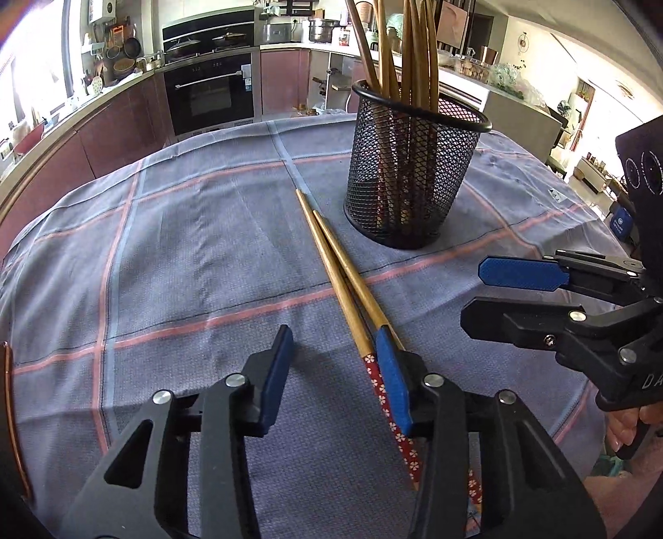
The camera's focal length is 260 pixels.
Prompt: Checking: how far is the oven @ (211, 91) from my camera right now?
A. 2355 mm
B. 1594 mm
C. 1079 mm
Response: B

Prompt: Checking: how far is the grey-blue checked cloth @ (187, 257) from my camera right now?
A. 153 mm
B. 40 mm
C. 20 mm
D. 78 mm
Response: A

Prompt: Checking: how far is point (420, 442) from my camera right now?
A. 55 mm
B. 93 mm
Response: B

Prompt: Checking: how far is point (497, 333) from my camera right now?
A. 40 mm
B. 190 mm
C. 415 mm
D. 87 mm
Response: D

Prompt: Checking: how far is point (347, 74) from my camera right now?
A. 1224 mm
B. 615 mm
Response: A

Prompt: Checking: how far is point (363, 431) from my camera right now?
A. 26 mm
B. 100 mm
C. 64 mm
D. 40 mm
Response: B

